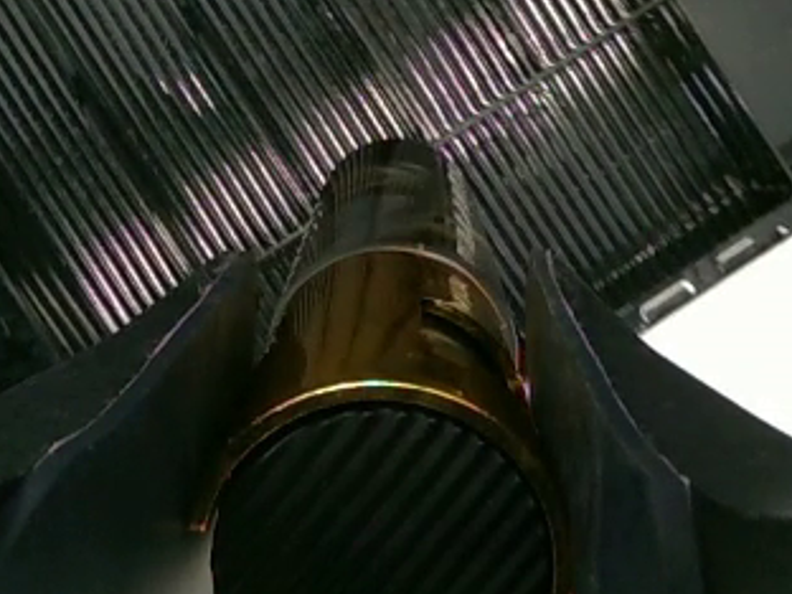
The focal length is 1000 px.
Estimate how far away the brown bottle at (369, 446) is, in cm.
10.4
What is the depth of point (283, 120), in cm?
33.4
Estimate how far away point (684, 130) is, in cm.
34.0
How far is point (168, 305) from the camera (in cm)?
12.1
